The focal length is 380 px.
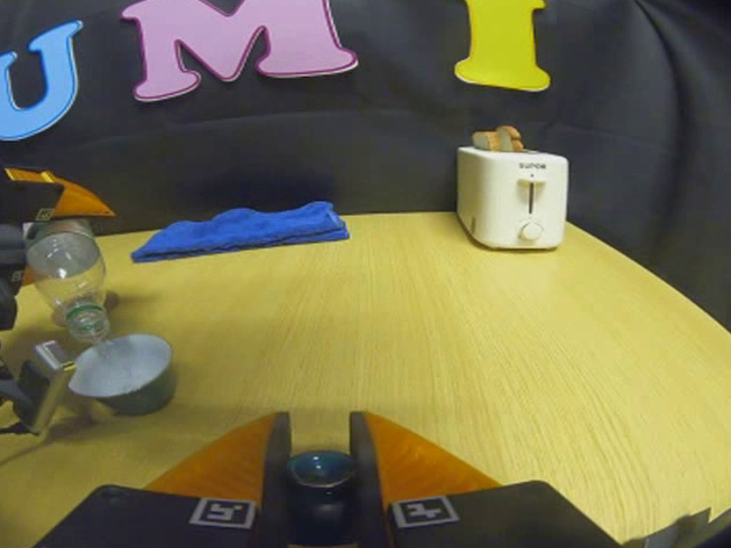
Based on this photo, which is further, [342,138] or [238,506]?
[342,138]

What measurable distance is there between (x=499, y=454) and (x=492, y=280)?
0.259m

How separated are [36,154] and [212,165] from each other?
39.1 centimetres

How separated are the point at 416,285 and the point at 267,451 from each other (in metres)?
0.323

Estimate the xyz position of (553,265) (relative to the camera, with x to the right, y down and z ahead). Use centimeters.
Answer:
(24.8, -1.4, 44.3)

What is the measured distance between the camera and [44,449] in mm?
162

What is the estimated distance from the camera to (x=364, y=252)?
1.670 feet

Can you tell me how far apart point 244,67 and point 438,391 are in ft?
1.884

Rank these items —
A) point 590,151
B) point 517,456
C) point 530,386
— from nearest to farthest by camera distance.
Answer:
point 517,456 → point 530,386 → point 590,151

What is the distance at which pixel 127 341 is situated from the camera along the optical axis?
0.244 m

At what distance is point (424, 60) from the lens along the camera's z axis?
503 millimetres

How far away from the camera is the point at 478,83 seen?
526 millimetres

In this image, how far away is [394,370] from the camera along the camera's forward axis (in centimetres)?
27.4

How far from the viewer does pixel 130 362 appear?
22.8 cm

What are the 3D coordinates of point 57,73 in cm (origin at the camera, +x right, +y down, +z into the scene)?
(-53.8, -43.2, 40.1)

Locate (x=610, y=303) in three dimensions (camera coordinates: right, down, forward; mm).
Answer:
(271, 33, 342)

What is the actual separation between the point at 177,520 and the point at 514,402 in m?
0.231

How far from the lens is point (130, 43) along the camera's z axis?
41.4 cm

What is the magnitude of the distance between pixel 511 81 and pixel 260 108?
0.426 m

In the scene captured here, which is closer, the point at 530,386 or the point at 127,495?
the point at 127,495

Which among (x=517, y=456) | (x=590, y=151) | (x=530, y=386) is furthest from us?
(x=590, y=151)

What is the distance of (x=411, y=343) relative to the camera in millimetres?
309

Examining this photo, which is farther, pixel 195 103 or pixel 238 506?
pixel 195 103
